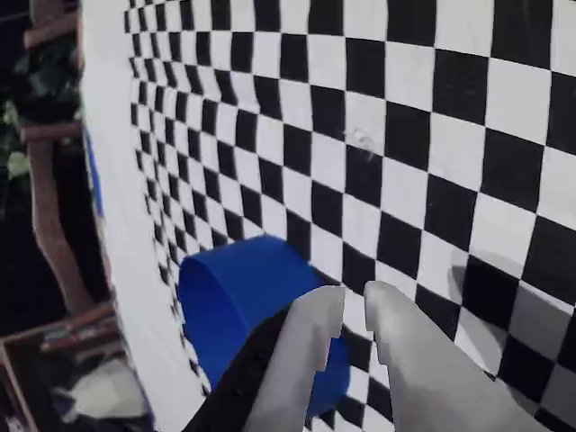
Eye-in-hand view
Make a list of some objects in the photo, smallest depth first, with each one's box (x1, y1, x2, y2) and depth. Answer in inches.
1. blue plastic cup: [178, 236, 349, 417], 11.1 in
2. green plant: [0, 36, 79, 220], 33.1 in

